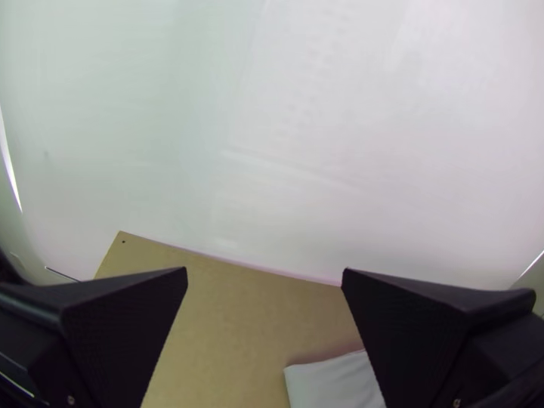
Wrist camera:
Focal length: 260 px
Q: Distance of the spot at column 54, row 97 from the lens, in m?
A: 0.339
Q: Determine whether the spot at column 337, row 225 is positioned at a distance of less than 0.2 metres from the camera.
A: Nope
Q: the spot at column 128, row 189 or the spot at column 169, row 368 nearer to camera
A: spot at column 169, row 368
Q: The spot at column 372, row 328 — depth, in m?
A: 0.078
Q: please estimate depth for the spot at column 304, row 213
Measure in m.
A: 0.498
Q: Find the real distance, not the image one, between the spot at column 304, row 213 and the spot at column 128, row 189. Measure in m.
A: 0.353
